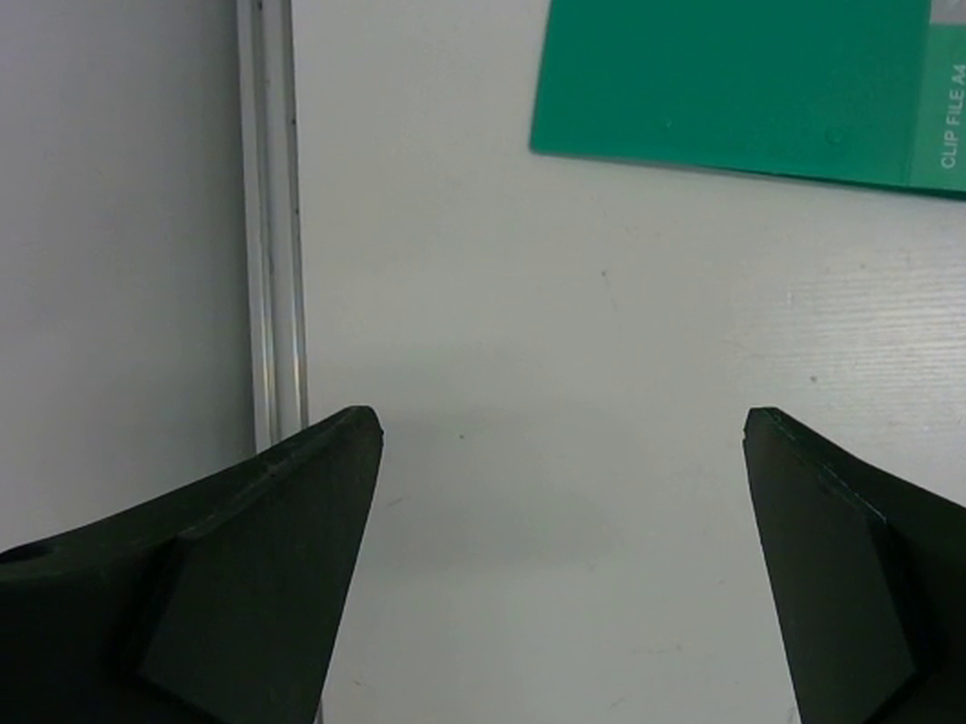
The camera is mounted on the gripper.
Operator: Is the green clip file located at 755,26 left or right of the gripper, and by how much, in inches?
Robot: right 3.7
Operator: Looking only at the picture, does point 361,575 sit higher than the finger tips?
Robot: no
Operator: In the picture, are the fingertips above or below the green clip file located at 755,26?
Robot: below
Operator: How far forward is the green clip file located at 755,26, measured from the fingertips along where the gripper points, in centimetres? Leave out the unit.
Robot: 28.3
